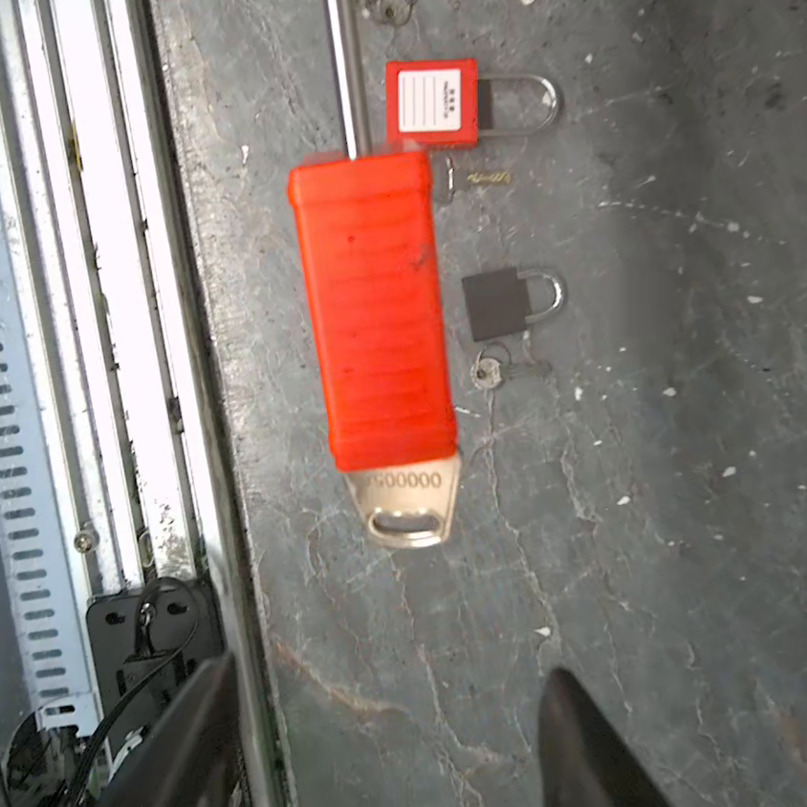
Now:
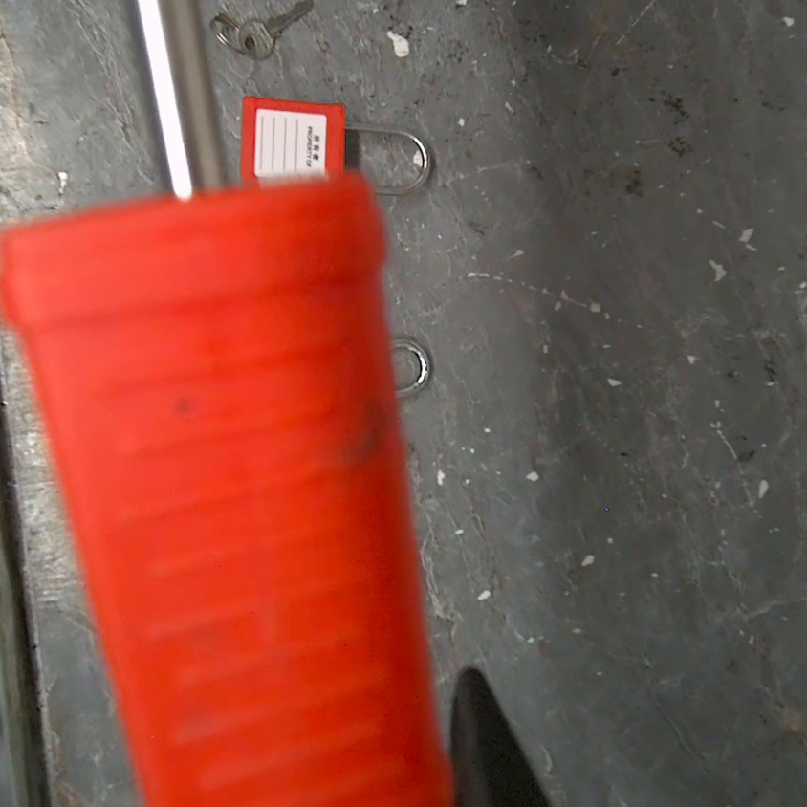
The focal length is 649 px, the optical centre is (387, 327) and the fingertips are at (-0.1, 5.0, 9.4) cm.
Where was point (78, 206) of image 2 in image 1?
[260, 170]
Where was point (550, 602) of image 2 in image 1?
[690, 510]
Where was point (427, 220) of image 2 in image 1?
[558, 156]
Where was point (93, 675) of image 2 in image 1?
[291, 552]
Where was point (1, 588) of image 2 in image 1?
[219, 482]
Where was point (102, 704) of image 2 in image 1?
[299, 574]
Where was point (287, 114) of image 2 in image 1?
[425, 73]
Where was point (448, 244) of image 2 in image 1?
[579, 176]
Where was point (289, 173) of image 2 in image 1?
[428, 126]
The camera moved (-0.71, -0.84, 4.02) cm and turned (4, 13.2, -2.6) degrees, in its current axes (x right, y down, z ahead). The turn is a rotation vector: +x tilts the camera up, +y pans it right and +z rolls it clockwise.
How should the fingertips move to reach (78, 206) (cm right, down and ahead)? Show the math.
Same point in image 1: (260, 170)
Lens distortion: small, but non-square pixels can throw off triangulation
Depth ~ 28.5 cm
Right of the camera ~ -13.5 cm
Down from the camera ~ -5.0 cm
From the fingertips = (right, down, depth) - fingertips = (-13.5, -5.0, 28.5) - (-0.1, 5.0, 9.4) = (-13.4, -10.0, 19.1) cm
Between the fingers? no
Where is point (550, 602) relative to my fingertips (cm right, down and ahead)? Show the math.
Same point in image 1: (690, 510)
Lens distortion: small, but non-square pixels can throw off triangulation
Depth ~ 32.5 cm
Right of the camera ~ 8.2 cm
Down from the camera ~ 12.9 cm
From the fingertips = (right, down, depth) - fingertips = (8.2, 12.9, 32.5) - (-0.1, 5.0, 9.4) = (8.3, 7.9, 23.1) cm
Between the fingers? no
